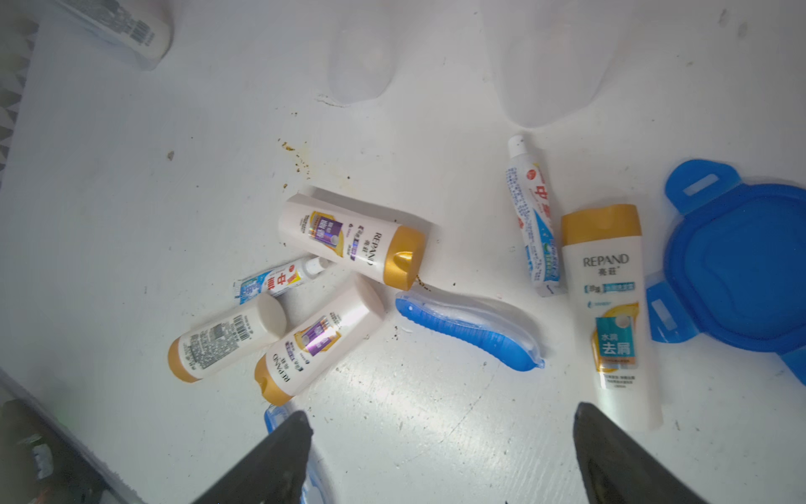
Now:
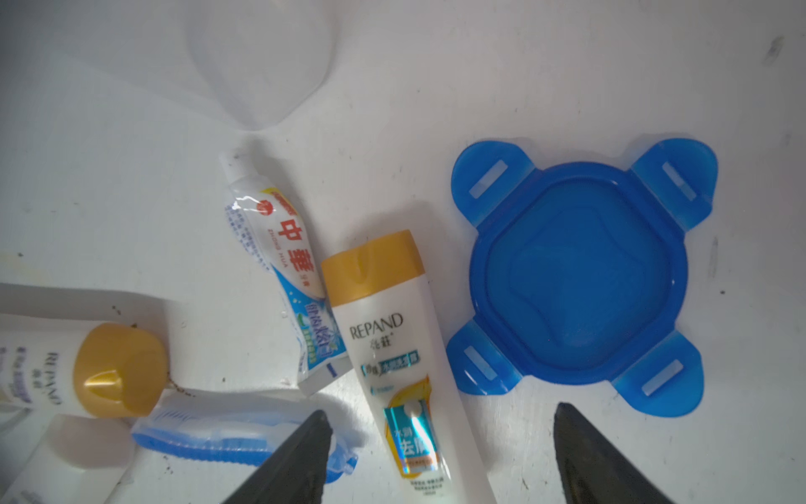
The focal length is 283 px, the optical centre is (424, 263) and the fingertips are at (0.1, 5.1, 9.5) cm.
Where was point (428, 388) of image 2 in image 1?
[636, 310]
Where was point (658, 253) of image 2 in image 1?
out of view
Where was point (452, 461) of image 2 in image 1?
[643, 369]
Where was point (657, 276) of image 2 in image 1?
out of view
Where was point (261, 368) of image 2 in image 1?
[483, 282]
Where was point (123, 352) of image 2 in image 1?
[416, 244]
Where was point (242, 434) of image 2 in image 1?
[471, 319]
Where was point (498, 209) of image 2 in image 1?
[705, 206]
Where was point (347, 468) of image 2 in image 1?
[540, 364]
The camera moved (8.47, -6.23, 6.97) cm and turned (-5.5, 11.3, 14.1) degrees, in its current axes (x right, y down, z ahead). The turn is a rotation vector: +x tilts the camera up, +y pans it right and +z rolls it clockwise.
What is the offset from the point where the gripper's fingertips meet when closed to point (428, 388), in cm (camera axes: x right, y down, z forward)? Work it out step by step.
Match in image 1: (636, 310)
Lens distortion: small
Corrected for the turn = (636, 310) rotated by (5.5, -11.3, -14.1) degrees = (560, 239)
Parallax in y = 239 - 388 = -149 px
Pixels from centre = 239 - 263 = -24 px
Depth = (focal length * move down - pixels from centre * move ahead) / parallax = (283 * (-6.23) - (-24) * 6.97) / (-149) = (-1763.09 - (-167.28)) / (-149) = -1595.81 / (-149) = 10.7 cm
Right of the camera: about 0.1 cm
Down from the camera: about 4.4 cm
Offset = (right, down, depth) - fingertips = (0.1, 4.4, 10.7) - (0.1, 5.1, 9.5) = (0.0, -0.7, 1.2) cm
Is that point where the fingertips would close? maybe
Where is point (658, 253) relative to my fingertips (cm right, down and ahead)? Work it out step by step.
Match in image 1: out of view, so can't triangulate
Depth by eye: about 11.4 cm
Right of the camera = (x - centre x) * depth / focal length = (658 - 424) * 11.4 / 283 = 9.4 cm
Down from the camera = (y - centre y) * depth / focal length = (253 - 263) * 11.4 / 283 = -0.4 cm
Offset = (right, down, depth) - fingertips = (9.4, -0.4, 11.4) - (0.1, 5.1, 9.5) = (9.3, -5.5, 1.9) cm
Is that point where the fingertips would close? no
